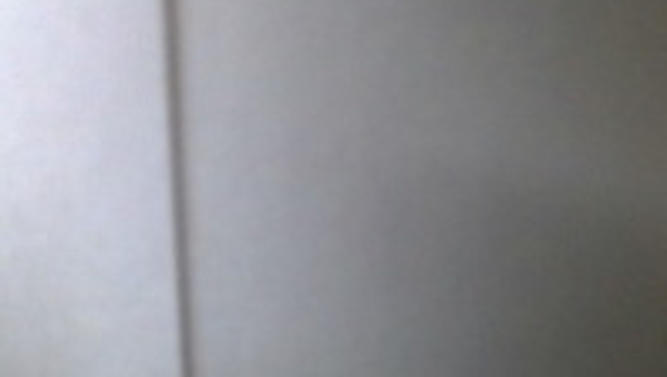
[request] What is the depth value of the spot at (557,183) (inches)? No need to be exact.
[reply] 2 inches
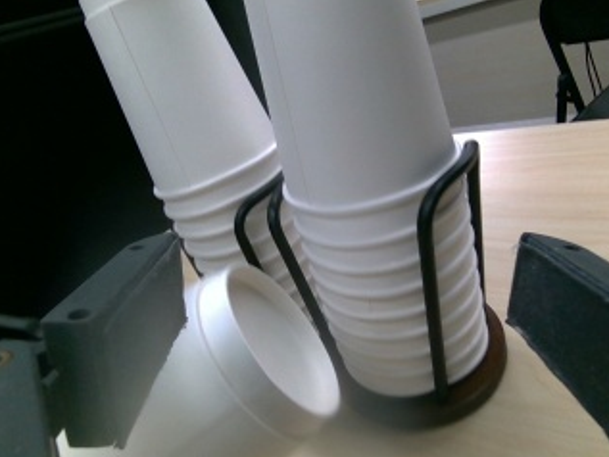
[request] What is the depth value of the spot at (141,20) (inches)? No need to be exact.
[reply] 8 inches
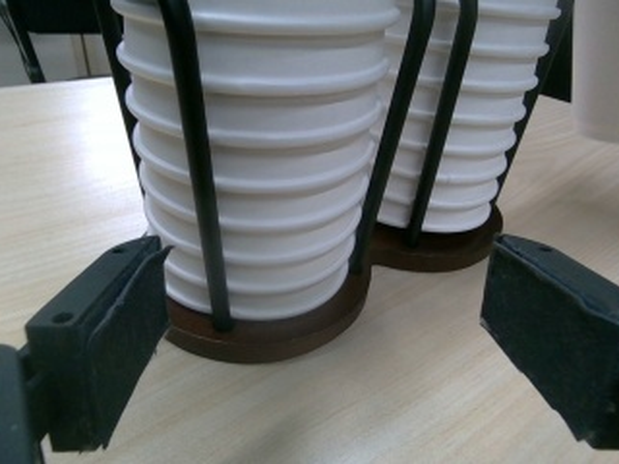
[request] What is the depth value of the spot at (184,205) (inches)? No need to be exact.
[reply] 5 inches
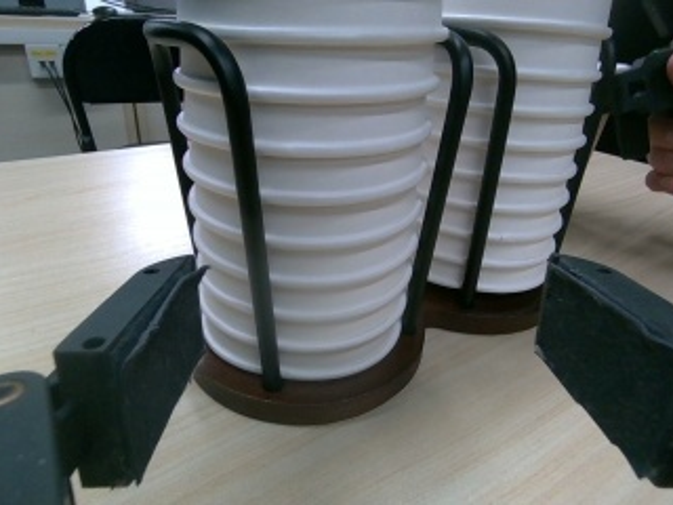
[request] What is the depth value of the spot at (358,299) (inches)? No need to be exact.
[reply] 6 inches
